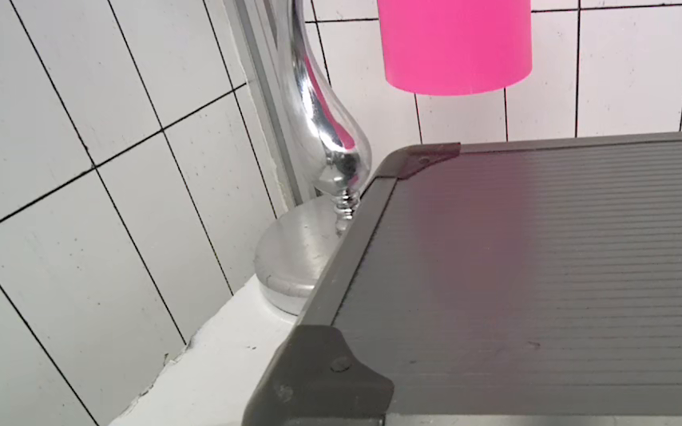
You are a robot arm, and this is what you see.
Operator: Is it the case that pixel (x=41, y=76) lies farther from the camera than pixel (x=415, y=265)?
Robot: yes
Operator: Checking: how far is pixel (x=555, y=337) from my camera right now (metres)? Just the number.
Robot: 0.150
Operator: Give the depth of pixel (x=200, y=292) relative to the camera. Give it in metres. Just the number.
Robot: 0.432
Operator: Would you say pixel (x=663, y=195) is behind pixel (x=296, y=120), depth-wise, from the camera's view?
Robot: no
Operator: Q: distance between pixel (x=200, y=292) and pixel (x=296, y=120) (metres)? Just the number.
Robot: 0.148
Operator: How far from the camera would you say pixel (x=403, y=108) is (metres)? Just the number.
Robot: 0.476
